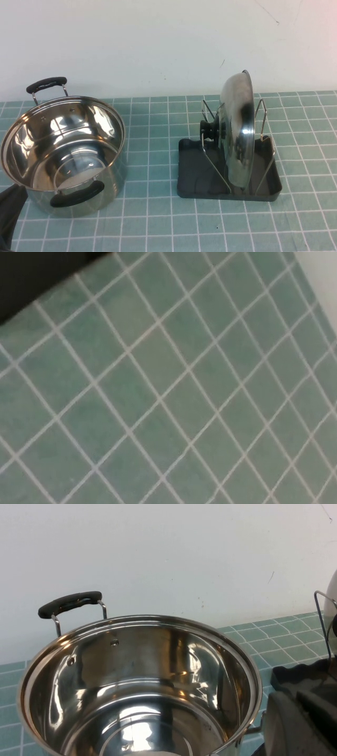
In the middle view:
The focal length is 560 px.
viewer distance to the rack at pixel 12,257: 393 mm
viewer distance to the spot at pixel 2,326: 381 mm
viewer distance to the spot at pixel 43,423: 392 mm
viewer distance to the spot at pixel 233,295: 529 mm
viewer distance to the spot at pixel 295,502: 557 mm
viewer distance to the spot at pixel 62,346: 409 mm
